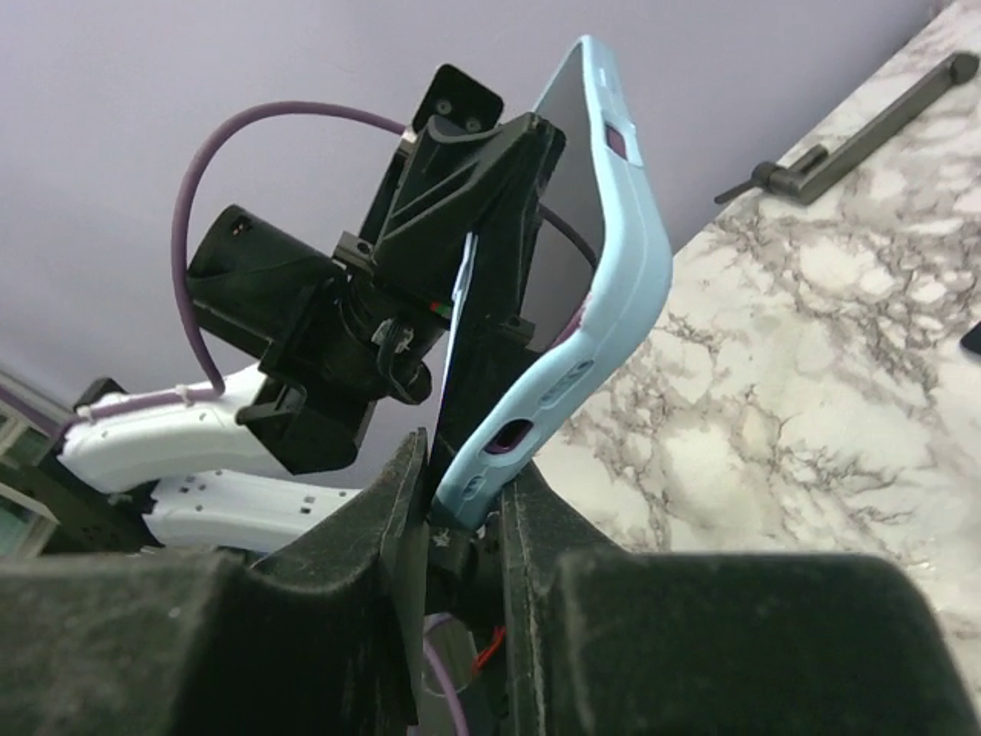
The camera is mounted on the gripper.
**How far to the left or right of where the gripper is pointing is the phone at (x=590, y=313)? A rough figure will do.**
Maybe 0.02 metres right.

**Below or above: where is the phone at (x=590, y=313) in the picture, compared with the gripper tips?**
The phone at (x=590, y=313) appears above the gripper tips in the picture.

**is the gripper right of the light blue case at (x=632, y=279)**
no

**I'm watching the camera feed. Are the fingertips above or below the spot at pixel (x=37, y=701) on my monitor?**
In the picture, the fingertips are above the spot at pixel (x=37, y=701).

